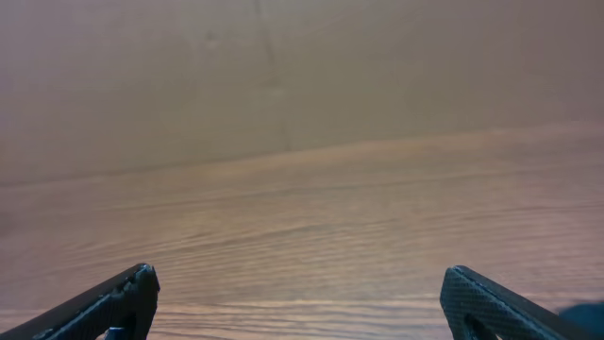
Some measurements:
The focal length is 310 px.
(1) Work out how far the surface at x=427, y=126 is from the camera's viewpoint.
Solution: 59.1 centimeters
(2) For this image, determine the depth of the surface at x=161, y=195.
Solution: 57.1 centimeters
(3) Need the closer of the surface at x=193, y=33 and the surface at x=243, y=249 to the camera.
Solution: The surface at x=243, y=249
